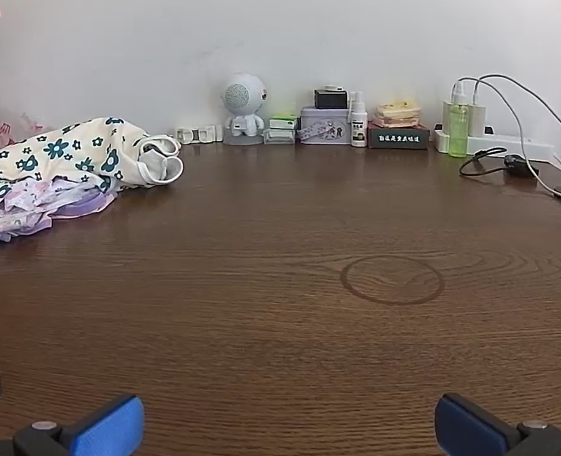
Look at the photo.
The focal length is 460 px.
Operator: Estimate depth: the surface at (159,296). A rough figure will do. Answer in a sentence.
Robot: It's about 32 centimeters away.
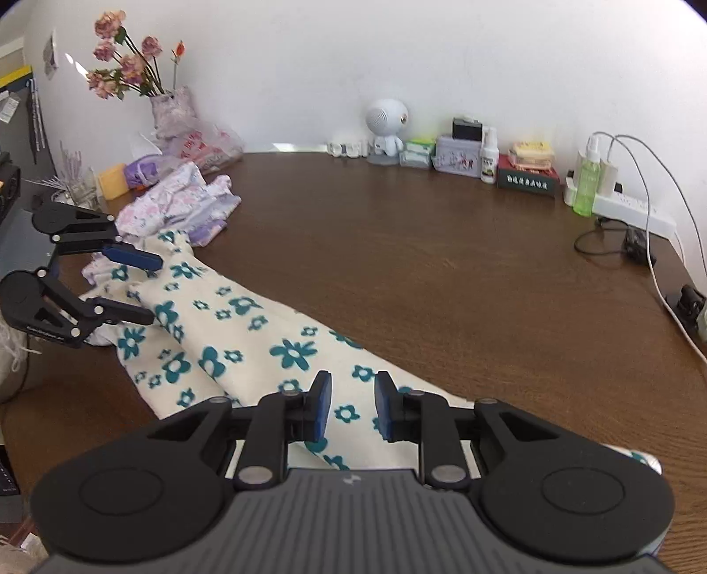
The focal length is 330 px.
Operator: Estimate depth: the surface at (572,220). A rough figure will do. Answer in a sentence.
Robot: It's about 40 centimeters away.
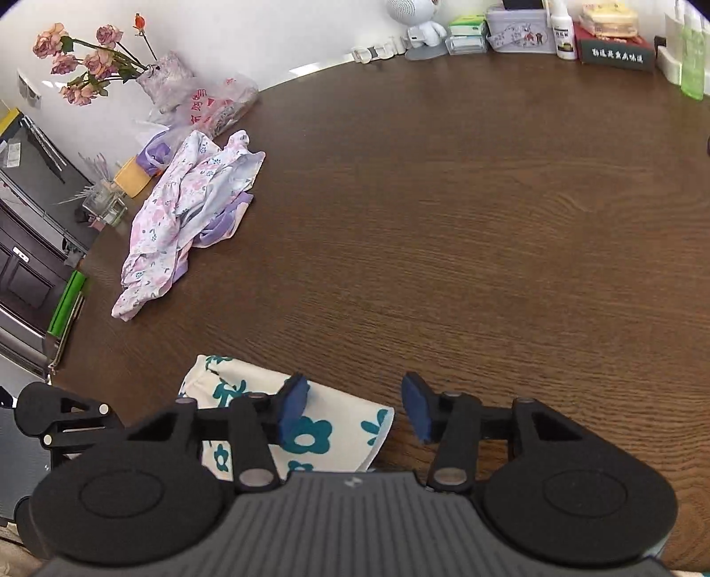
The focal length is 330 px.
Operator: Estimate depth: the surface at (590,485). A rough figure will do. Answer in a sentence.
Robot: It's about 4 centimeters away.
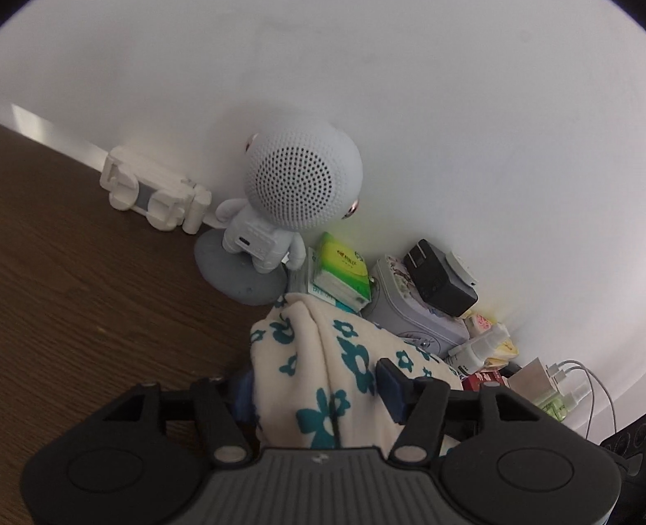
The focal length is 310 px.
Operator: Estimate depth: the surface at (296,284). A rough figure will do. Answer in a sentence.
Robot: It's about 24 centimeters away.
